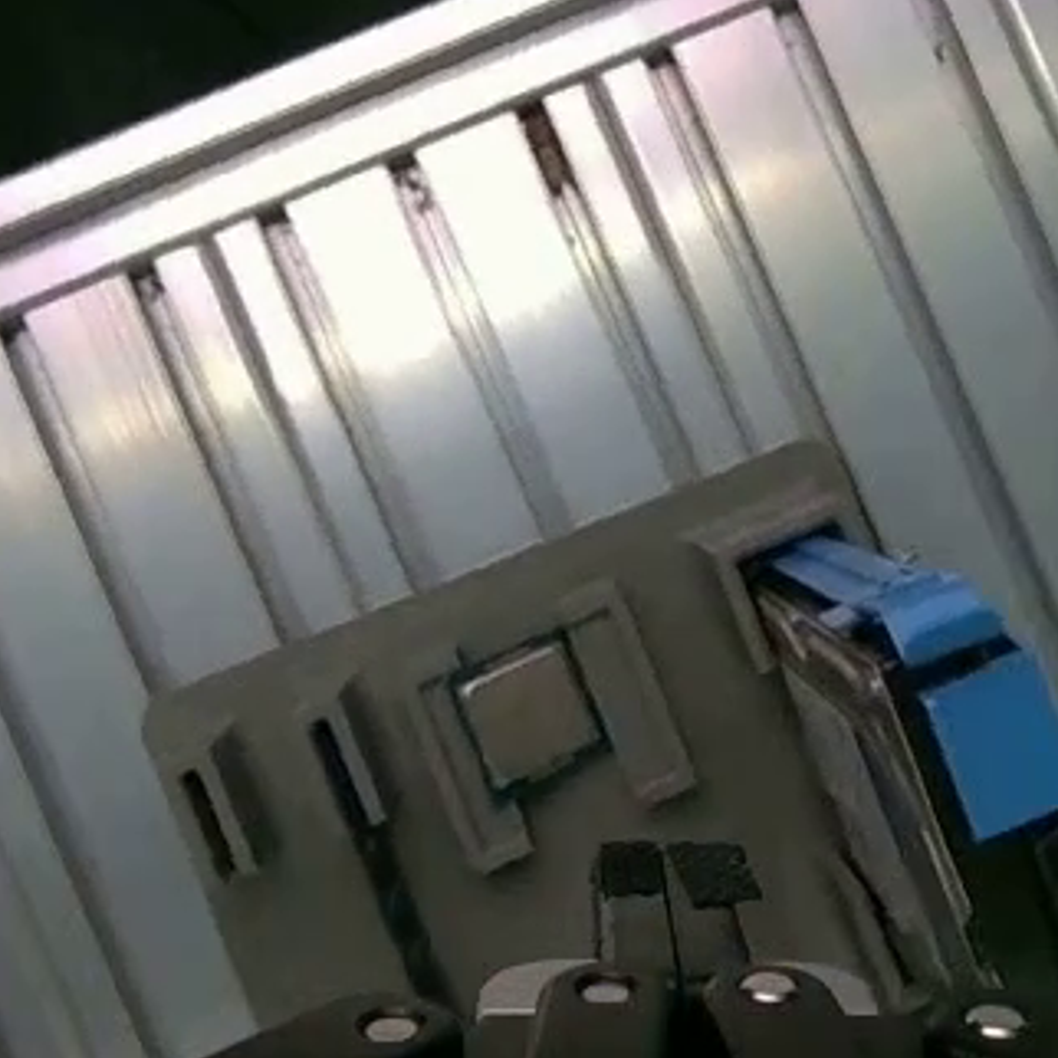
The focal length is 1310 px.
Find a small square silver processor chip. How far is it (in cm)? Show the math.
Pixel: (527, 717)
Edges: (505, 658), (552, 773)
Size in pixels = sqrt((552 - 505)^2 + (773 - 658)^2) = 124 px
Physical size: about 3.4 cm
Distance from the camera = focal length * physical size / size in pixels = 1310 * 3.4 / 124 = 35.9 cm
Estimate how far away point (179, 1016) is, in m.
0.364
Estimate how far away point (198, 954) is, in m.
0.365
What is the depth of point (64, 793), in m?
0.367
